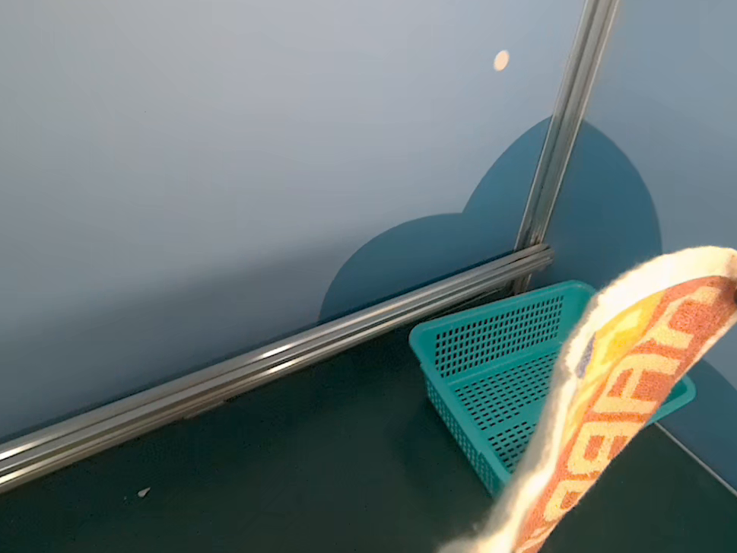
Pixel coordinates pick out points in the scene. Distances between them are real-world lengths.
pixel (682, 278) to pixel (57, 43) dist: 443 millimeters
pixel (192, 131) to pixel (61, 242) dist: 142 millimeters
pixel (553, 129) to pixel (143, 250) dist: 572 millimeters
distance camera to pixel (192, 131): 506 millimeters
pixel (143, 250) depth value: 558 millimeters
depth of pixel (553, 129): 752 millimeters
